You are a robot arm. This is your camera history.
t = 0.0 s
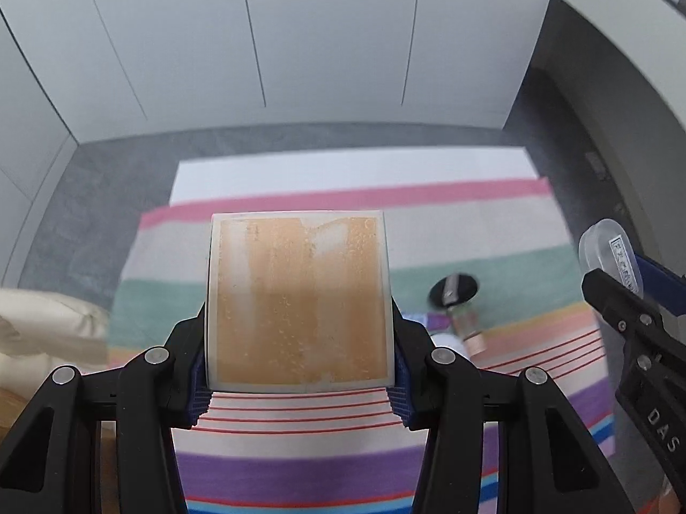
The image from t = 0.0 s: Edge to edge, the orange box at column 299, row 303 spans 5.1 centimetres.
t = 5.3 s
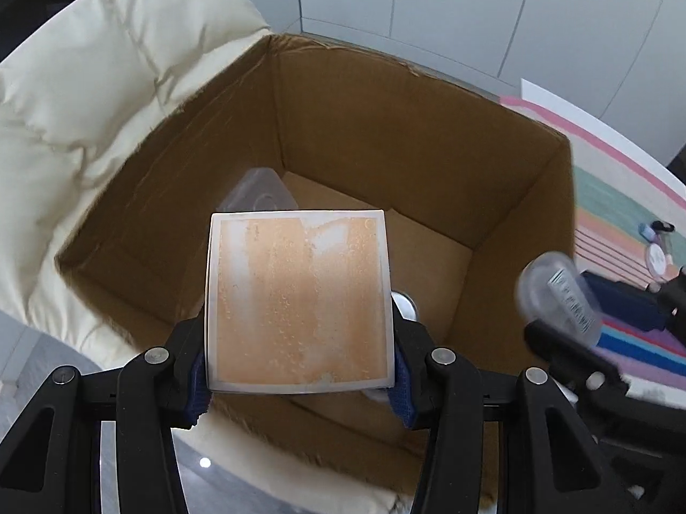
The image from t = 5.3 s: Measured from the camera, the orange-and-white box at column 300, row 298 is 8.5 centimetres away.
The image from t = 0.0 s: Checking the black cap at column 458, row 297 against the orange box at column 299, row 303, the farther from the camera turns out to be the black cap.
